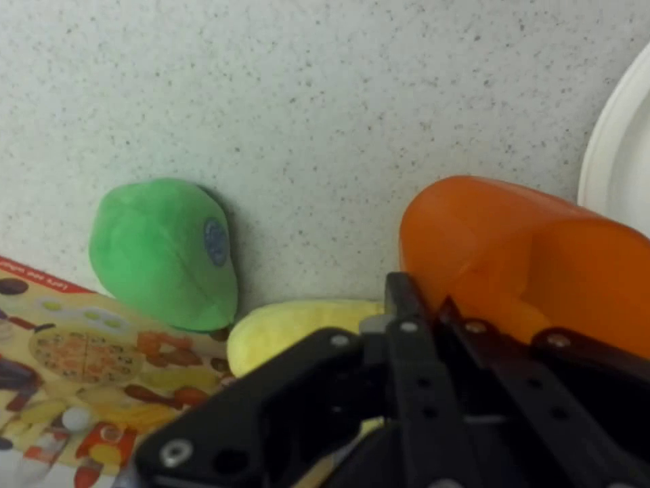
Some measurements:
**Estimate the width of the green soft toy: is it below 5 in?**
yes

**Horizontally, relative to the orange cup, is the green soft toy left or right in the picture?**
left

